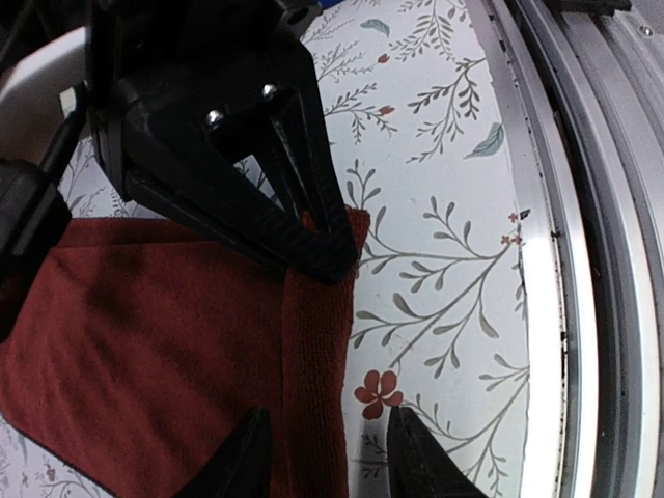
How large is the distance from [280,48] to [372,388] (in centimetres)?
12.4

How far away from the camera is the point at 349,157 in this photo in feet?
0.550

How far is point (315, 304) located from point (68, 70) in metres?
0.105

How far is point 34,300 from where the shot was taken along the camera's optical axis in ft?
0.644

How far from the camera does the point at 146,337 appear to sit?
152mm

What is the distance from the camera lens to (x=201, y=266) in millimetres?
156

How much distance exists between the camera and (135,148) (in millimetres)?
85

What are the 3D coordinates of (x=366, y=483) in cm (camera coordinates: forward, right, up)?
(11.1, 1.4, -9.0)

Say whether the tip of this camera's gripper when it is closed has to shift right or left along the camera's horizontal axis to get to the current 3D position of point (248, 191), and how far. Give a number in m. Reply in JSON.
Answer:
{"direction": "left", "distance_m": 0.022}

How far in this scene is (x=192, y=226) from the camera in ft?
0.372

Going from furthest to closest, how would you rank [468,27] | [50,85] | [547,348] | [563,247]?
[468,27] → [563,247] → [547,348] → [50,85]

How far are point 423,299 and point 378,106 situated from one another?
0.104m

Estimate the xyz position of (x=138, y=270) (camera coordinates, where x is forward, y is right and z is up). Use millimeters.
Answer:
(169, -101, -14)

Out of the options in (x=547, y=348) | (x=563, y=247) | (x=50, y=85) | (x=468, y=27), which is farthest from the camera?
(x=468, y=27)

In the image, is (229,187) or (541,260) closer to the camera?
(229,187)

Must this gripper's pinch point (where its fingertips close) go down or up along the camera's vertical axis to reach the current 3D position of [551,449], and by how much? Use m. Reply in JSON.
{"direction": "down", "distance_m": 0.027}

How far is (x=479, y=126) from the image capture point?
0.153 m

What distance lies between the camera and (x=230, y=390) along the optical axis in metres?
0.130

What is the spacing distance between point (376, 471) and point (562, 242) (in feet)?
0.412

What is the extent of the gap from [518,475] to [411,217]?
11.2cm

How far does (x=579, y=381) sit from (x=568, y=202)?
8.2 cm

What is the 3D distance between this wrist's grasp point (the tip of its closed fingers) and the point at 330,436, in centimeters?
1.5

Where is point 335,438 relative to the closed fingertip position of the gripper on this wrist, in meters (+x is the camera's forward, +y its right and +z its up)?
(0.011, 0.002, -0.012)

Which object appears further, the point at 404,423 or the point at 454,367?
the point at 454,367

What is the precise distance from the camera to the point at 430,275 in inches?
5.31

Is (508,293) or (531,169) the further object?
(531,169)

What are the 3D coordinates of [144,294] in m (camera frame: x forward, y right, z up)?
(0.162, -0.093, -0.025)
